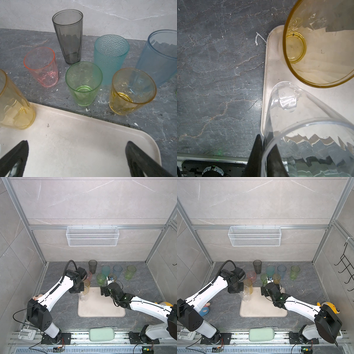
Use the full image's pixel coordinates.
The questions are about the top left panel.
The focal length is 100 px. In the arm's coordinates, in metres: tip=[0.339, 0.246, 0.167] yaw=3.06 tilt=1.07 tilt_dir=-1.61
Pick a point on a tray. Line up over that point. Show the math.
Tray: pixel (79, 145)
Where the gripper would land: (83, 155)
Offset right in the picture ≈ -0.009 m
Offset up in the picture ≈ 0.016 m
Picture right, in the arm's axes = (cos(yaw), sin(yaw)) = (cos(3.06), sin(3.06)) = (-0.997, 0.082)
Picture up, in the arm's axes = (-sin(yaw), cos(yaw)) = (-0.082, -0.997)
Move = offset right × picture right + offset up × picture up = -0.009 × (-0.997, 0.082) + 0.016 × (-0.082, -0.997) = (0.008, -0.017) m
New position = tip + move = (0.339, 0.246) + (0.008, -0.017) = (0.347, 0.229) m
Length of the move = √(0.008² + (-0.017)²) = 0.019 m
Lined up already (within 0.02 m)? 0.019 < 0.02, so yes
